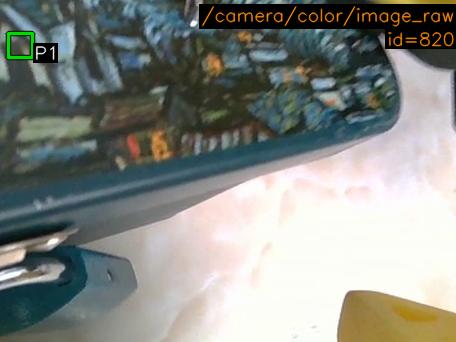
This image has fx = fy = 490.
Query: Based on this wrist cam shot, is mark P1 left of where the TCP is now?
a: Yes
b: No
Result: a
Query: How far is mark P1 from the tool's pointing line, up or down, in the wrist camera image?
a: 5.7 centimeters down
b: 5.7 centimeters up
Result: b
